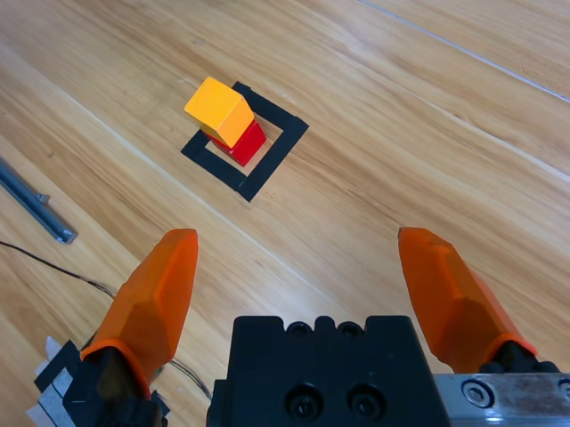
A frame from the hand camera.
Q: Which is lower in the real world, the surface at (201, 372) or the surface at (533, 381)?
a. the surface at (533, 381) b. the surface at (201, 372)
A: b
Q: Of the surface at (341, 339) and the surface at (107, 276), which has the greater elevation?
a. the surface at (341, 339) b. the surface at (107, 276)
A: a
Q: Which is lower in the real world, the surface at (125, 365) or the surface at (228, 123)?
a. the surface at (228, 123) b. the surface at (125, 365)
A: a
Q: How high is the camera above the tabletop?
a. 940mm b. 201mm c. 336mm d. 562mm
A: c
